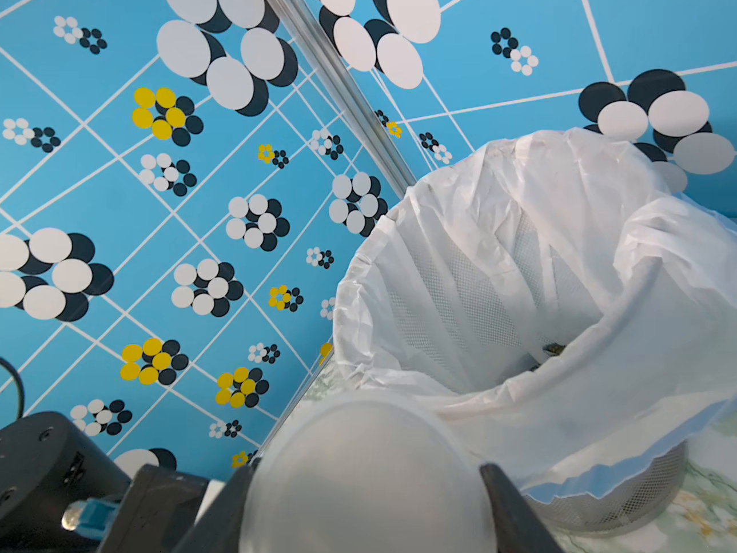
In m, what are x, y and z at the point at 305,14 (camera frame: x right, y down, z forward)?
(-0.108, -0.420, 0.644)

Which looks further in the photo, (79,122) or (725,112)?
(79,122)

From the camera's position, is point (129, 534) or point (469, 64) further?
point (469, 64)

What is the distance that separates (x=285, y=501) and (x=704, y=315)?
7.68 inches

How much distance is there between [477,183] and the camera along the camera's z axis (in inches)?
13.81

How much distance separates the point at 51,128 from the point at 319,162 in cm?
41.1

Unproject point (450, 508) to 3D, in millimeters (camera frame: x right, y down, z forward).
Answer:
(17, 45, 82)

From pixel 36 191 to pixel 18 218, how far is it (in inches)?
1.61

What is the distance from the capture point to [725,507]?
1.055 feet

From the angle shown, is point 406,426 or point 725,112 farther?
point 725,112

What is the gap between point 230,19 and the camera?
1.983 ft

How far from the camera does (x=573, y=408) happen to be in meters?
0.194

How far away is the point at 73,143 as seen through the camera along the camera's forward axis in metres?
0.520

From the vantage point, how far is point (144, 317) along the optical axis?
0.607m

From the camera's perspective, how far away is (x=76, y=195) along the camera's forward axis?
531 millimetres

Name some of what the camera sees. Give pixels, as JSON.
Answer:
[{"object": "short jar", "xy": [367, 504]}]

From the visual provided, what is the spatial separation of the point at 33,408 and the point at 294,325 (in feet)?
1.359

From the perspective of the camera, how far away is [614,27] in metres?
0.418
